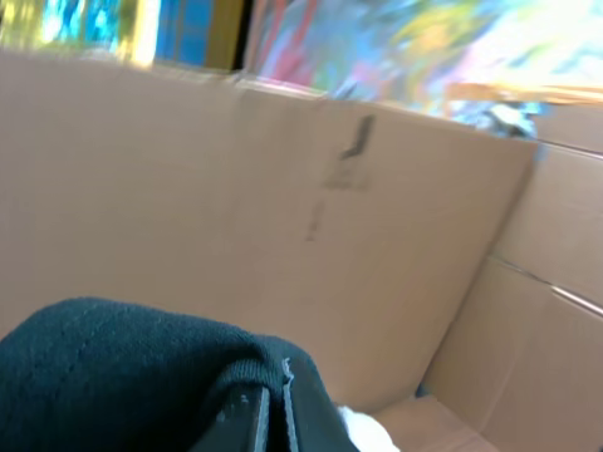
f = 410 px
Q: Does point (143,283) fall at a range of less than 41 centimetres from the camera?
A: no
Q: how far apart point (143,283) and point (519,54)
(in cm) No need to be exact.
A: 128 centimetres
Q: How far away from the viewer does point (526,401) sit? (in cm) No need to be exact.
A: 105 centimetres
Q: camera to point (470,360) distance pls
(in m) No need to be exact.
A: 1.17 metres
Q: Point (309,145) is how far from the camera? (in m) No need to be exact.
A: 0.62 metres
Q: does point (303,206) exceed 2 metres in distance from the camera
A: no
